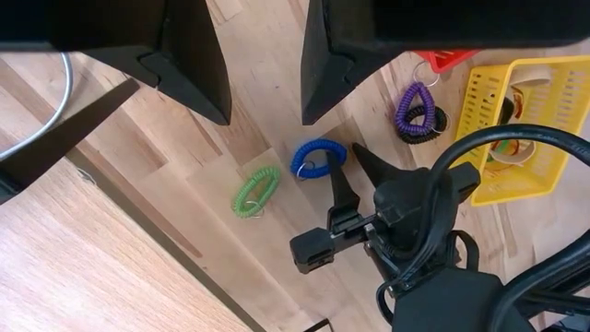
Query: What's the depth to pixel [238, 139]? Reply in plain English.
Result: Maybe 11.6 in.
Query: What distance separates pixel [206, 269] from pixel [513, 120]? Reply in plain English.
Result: Best guess: 15.8 in.
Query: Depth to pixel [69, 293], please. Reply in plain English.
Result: I'd say 6.1 in.
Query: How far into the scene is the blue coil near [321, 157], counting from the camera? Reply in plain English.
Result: Maybe 12.8 in.
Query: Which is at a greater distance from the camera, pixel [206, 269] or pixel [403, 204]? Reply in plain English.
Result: The farther one is pixel [206, 269].
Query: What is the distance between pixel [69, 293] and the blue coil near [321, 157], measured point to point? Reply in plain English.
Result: ~9.4 in
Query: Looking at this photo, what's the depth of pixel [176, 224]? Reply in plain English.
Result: Depth: 12.6 in.
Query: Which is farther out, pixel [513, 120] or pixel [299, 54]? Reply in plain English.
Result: It would be pixel [513, 120].
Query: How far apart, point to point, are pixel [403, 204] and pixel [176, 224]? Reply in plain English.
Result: Close to 9.1 in.
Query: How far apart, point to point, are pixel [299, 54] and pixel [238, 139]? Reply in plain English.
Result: I get 3.9 in.
